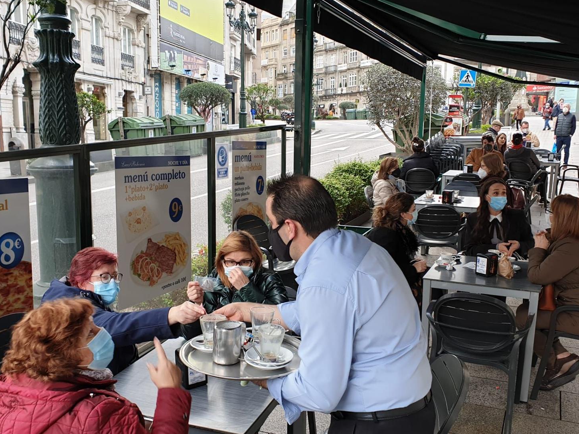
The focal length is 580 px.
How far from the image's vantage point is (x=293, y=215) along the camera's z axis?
1.89 metres

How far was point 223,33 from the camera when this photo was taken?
72.8 metres

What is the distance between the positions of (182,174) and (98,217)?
72cm

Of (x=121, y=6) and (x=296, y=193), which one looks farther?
(x=121, y=6)

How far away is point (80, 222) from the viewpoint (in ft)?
11.2

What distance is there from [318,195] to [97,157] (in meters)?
2.05

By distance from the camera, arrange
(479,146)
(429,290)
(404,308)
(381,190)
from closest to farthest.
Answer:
(404,308) < (429,290) < (381,190) < (479,146)

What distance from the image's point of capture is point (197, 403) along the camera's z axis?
217cm

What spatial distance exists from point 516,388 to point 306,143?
10.8 ft

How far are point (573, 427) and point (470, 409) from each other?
61cm

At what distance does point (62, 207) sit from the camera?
3346mm

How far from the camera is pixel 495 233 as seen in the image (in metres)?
5.13

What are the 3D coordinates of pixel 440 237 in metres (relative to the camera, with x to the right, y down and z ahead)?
(1.74, 0.24, 6.76)

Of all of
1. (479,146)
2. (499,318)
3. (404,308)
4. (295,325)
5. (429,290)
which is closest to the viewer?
(404,308)

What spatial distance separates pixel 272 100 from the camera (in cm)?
6166

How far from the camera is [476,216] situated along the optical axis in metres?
5.28

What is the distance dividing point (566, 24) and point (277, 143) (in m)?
2.80

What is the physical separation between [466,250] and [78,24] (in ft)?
127

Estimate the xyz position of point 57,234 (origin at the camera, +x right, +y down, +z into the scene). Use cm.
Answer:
(-134, 10, 336)

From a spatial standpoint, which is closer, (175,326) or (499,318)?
(175,326)

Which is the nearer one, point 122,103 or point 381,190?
point 381,190

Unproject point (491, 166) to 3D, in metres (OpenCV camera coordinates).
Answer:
(2.67, -0.67, 7.82)

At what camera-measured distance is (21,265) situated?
3.01m
